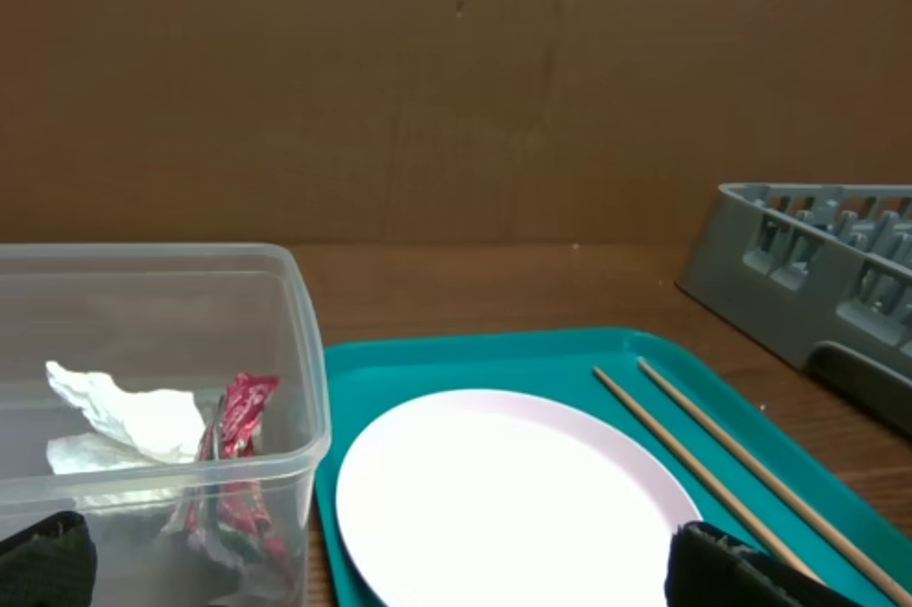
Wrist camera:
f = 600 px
Prompt: Estimate the straight-line distance from the gripper tips to the white plate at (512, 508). Answer in centimetres. Round it. Number only.
Response: 24

